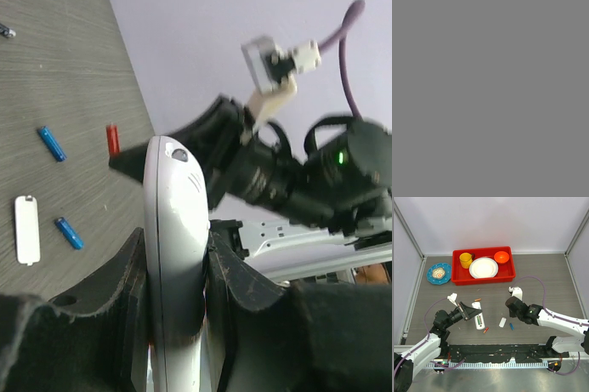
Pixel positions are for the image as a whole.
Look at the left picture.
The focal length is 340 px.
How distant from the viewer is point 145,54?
0.753m

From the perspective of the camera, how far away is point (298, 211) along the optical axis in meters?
0.310

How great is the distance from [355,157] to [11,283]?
0.937 feet

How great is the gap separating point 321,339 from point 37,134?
14.85 inches

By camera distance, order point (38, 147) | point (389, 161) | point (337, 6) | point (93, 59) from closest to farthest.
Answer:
1. point (389, 161)
2. point (38, 147)
3. point (93, 59)
4. point (337, 6)

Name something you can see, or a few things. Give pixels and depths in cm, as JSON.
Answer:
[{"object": "white remote control", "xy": [174, 219], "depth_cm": 9.5}, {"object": "red battery", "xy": [114, 139], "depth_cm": 30.0}]

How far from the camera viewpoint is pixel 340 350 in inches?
1.21

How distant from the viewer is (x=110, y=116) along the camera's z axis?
557mm

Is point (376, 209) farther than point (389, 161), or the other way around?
point (376, 209)

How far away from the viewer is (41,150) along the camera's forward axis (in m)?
0.352

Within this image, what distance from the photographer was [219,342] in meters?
0.080

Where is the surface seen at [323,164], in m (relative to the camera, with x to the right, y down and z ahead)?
(0.101, -0.025, 0.266)

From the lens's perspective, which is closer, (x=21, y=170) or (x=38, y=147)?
(x=21, y=170)

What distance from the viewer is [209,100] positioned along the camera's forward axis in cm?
76.9

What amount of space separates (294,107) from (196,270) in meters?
0.723

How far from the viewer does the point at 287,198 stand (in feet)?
0.996

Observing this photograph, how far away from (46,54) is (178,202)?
404mm

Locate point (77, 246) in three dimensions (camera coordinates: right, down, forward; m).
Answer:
(-0.130, 0.055, 0.362)
